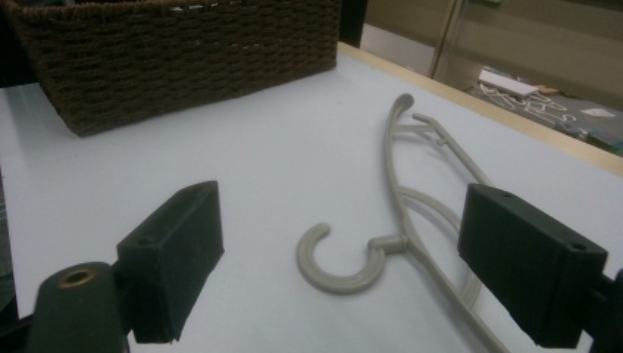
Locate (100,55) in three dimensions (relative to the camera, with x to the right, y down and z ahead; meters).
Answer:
(-0.207, -0.120, 0.313)

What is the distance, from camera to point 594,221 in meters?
0.283

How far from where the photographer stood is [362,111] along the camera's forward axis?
0.419m

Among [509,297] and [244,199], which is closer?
[509,297]

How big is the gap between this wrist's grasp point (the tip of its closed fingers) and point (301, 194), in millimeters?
179

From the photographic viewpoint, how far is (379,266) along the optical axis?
8.95 inches

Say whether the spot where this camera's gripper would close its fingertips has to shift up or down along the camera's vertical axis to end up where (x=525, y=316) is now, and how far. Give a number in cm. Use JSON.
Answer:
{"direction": "down", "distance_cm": 2.7}

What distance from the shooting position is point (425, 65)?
192.8 centimetres

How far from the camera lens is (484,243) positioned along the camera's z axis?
9.1 cm

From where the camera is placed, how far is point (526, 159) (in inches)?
13.91

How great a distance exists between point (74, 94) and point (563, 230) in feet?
1.292

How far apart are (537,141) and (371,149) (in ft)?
0.690

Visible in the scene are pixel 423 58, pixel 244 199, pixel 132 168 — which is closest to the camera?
pixel 244 199

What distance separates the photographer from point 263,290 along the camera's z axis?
0.215m

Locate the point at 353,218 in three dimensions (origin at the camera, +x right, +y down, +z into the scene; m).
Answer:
(0.036, 0.036, 0.271)

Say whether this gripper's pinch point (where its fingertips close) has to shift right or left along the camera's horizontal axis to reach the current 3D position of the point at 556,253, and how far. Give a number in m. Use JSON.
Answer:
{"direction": "right", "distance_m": 0.043}

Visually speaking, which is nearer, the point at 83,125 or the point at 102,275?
the point at 102,275

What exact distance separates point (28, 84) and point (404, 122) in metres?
0.501

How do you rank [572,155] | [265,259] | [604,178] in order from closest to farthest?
1. [265,259]
2. [604,178]
3. [572,155]

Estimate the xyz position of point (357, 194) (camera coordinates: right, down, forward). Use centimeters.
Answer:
(4.3, 1.7, 29.4)

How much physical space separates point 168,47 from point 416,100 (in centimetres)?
32.3

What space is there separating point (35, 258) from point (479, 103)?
0.562m

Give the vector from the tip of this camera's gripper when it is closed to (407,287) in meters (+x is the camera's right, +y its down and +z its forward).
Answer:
(0.059, 0.071, 0.110)

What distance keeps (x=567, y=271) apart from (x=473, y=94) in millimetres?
2279

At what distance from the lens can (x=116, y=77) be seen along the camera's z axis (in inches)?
13.01

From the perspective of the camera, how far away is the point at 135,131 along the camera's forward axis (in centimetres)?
35.4
